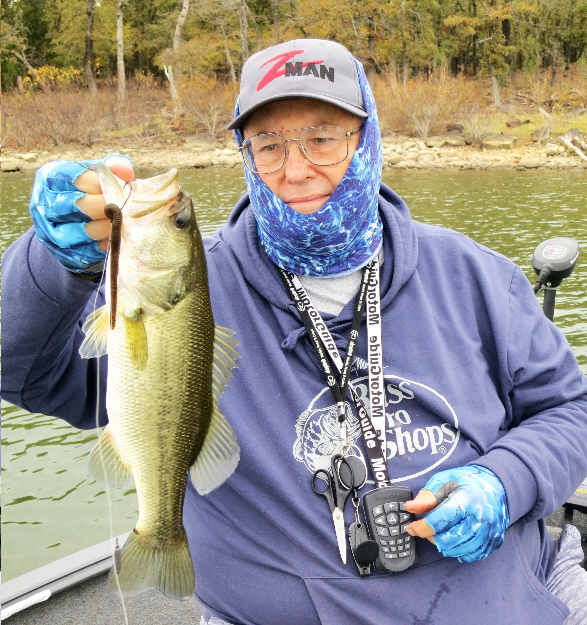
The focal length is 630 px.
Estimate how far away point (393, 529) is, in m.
1.94
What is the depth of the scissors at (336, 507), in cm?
194.8
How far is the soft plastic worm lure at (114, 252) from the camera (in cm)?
158.5
